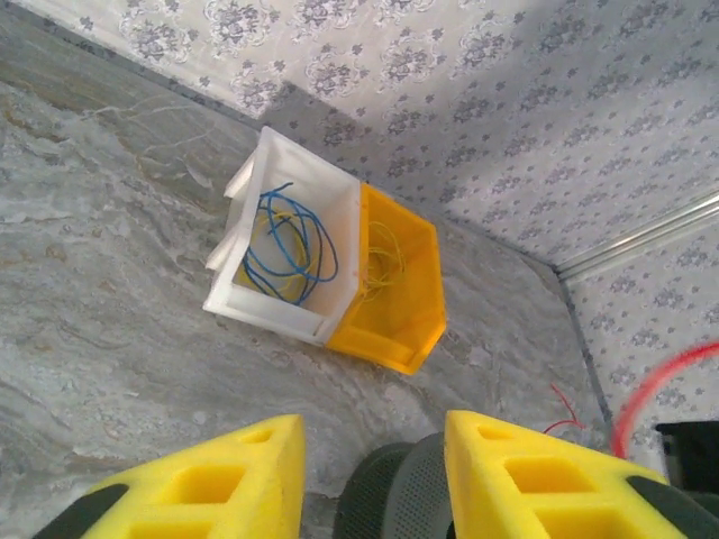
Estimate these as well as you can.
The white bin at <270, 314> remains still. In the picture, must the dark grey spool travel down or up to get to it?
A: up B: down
A

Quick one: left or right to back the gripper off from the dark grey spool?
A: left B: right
A

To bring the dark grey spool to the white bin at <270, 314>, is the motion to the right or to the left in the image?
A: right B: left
B

